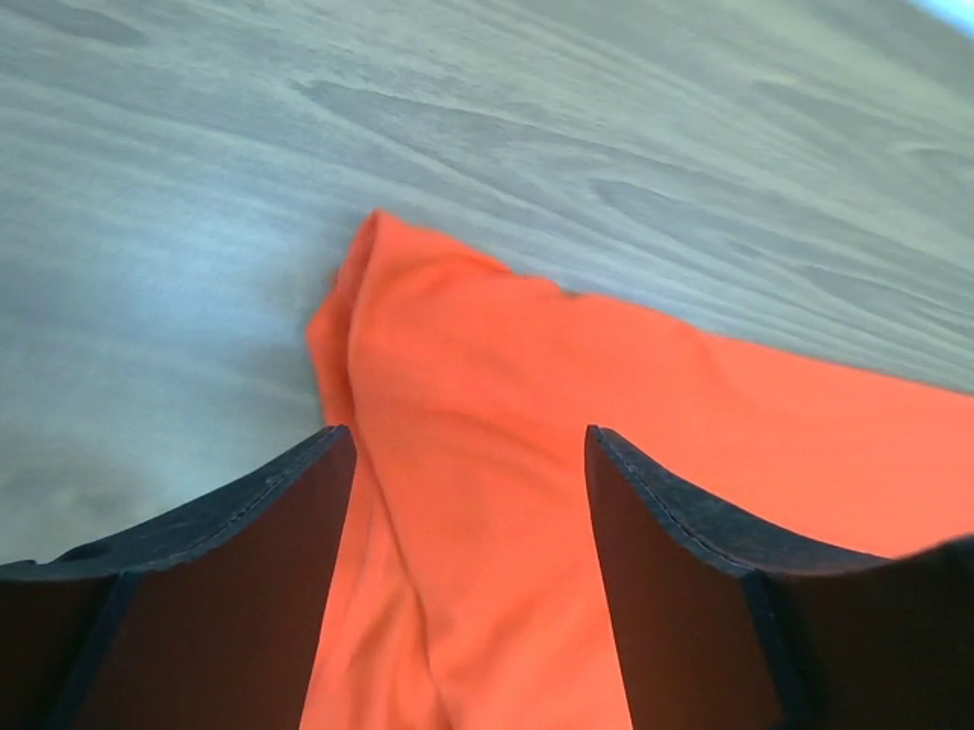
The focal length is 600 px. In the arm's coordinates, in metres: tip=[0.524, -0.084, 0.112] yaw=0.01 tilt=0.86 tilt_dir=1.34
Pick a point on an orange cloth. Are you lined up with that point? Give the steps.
Orange cloth: at (467, 373)
Going straight down, the gripper lands at: (418, 402)
Error right in the picture: about 0.020 m
Error up in the picture: about 0.011 m
Picture right, in the arm's axes = (cos(yaw), sin(yaw)) = (cos(0.01), sin(0.01)) = (1.000, 0.010)
Picture up, in the arm's axes = (-sin(yaw), cos(yaw)) = (-0.010, 1.000)
Move = error right * picture right + error up * picture up = 0.020 * (1.000, 0.010) + 0.011 * (-0.010, 1.000) = (0.020, 0.011) m
Target = tip + move = (0.524, -0.084) + (0.020, 0.011) = (0.544, -0.073) m
Length of the move = sqrt(0.020^2 + 0.011^2) = 0.023 m
Lined up (within 0.02 m)? 0.023 >= 0.02, so no
